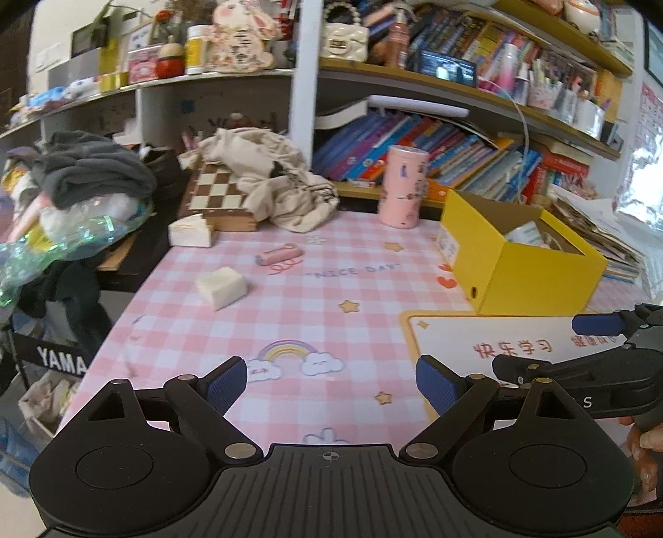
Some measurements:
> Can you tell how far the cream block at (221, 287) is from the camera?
I'd estimate 36.0 cm.
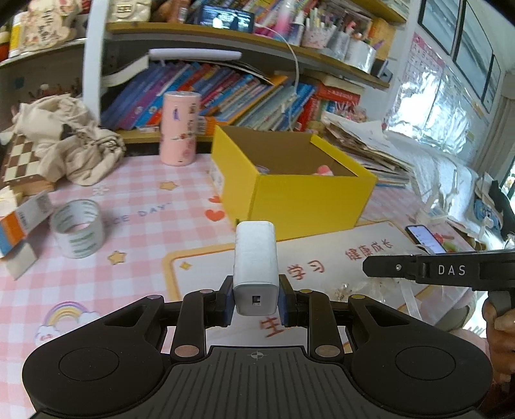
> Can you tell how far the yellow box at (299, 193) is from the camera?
I'd estimate 33.1 cm.
